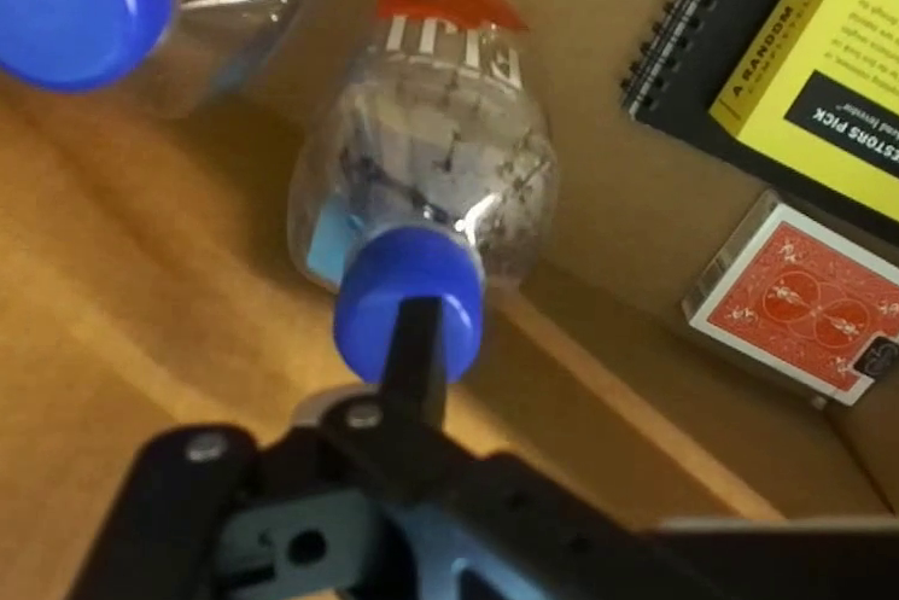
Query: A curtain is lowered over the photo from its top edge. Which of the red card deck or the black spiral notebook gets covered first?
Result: the black spiral notebook
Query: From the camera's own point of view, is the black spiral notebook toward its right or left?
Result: right
